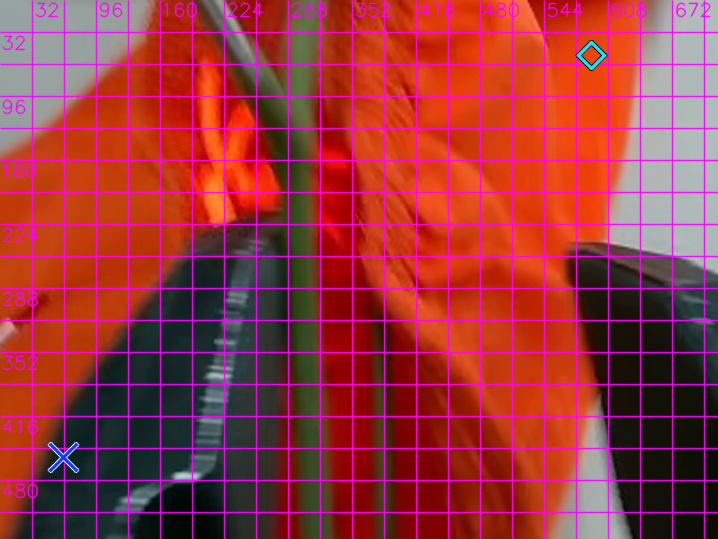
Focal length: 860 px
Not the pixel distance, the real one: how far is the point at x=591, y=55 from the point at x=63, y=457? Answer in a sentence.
I get 26.3 centimeters.
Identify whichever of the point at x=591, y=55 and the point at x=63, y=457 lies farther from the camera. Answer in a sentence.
It would be the point at x=591, y=55.
